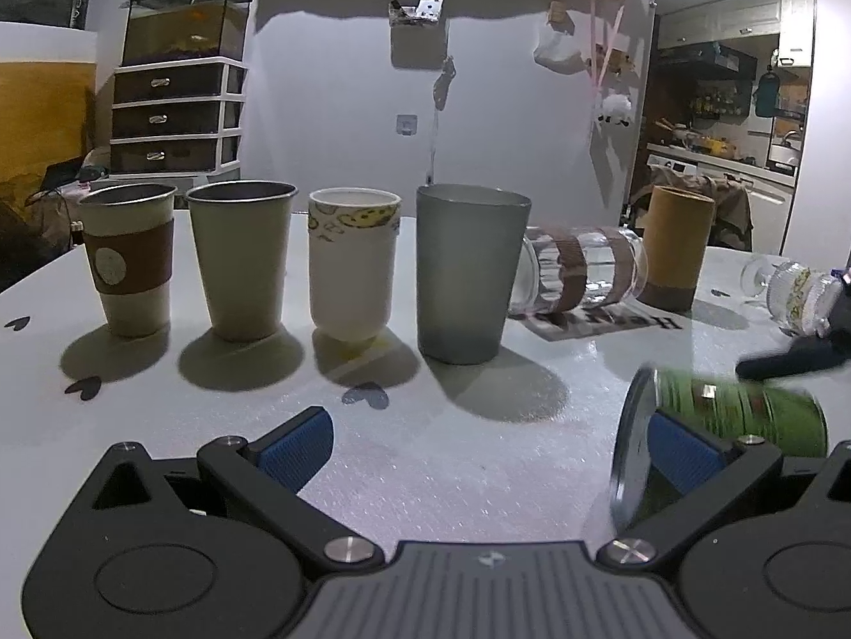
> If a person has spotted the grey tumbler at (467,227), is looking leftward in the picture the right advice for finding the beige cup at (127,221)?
Yes
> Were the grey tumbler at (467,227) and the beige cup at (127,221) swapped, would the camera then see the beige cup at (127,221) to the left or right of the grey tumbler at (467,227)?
Right
